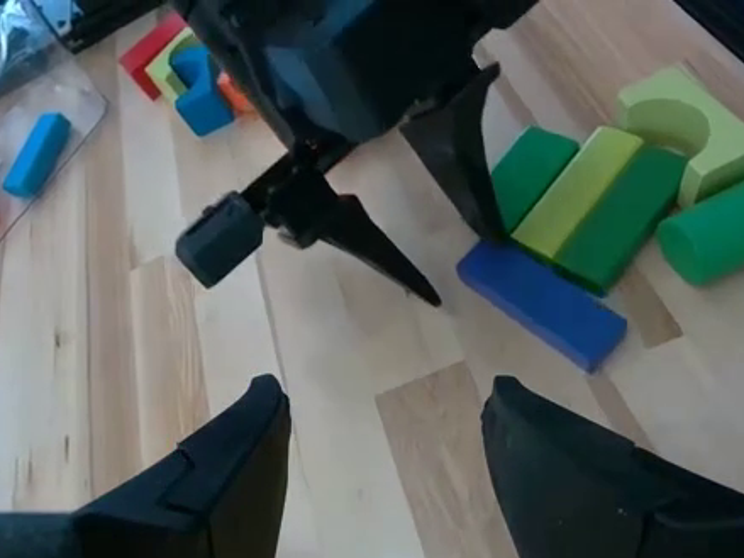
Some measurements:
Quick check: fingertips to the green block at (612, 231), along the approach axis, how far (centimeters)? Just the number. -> 14.4
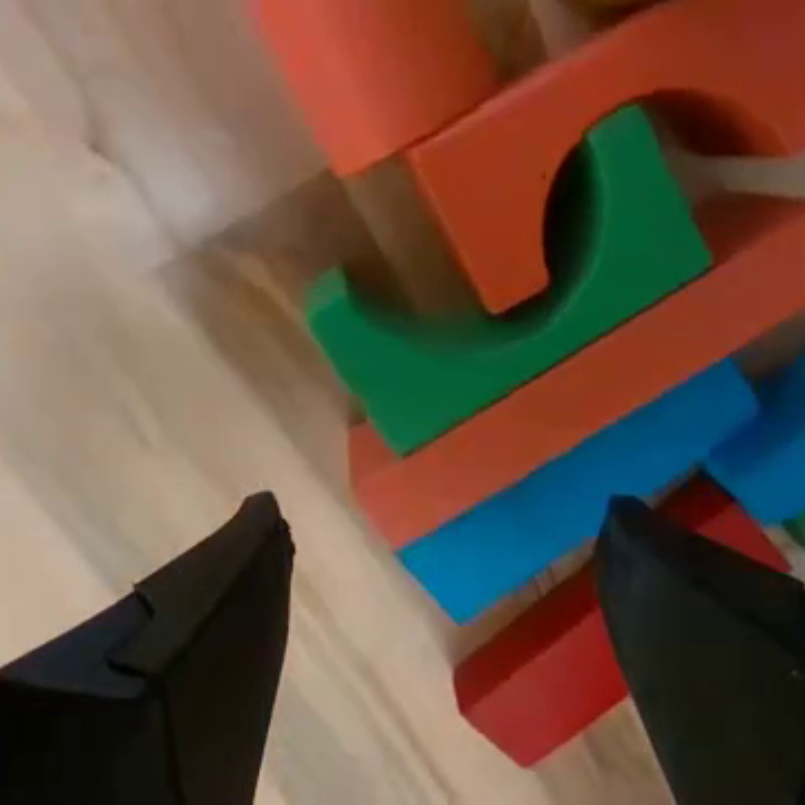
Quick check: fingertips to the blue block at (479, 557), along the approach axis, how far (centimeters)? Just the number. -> 2.6
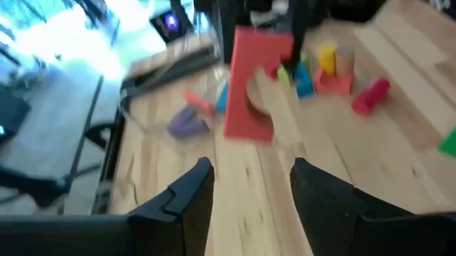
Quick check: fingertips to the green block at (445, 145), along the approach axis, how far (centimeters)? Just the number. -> 17.6
